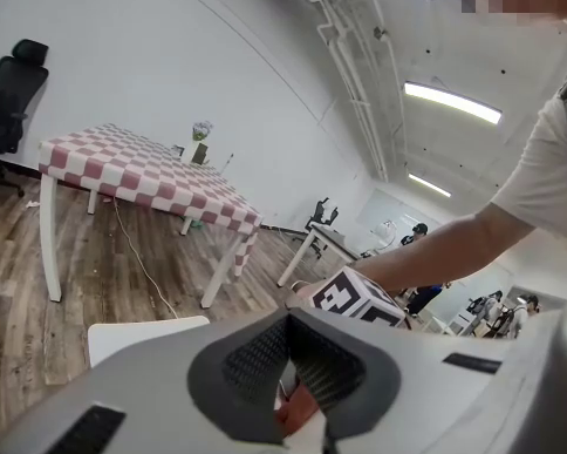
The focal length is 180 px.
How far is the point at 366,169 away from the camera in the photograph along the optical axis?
4.468 meters

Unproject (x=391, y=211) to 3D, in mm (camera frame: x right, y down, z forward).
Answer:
(3423, -471, 5076)

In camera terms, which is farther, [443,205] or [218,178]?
[443,205]

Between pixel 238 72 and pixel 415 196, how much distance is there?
5.670 metres

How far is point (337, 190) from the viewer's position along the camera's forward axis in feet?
13.046

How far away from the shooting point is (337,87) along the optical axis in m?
2.387

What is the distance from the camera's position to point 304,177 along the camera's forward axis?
9.931 feet

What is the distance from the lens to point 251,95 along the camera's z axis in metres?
1.679

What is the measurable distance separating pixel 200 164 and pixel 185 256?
0.756m

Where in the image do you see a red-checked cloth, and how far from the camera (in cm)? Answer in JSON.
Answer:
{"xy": [150, 173], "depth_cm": 58.3}

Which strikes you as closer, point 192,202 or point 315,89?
point 192,202

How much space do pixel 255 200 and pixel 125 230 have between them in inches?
67.14

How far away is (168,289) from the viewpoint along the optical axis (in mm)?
998

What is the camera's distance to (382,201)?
530.1 cm

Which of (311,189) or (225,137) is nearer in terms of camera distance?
(225,137)

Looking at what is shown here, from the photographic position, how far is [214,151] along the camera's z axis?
177.9cm

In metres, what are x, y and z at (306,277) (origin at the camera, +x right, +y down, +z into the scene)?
(0.299, 0.661, 2.259)

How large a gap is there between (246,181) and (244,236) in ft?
5.009
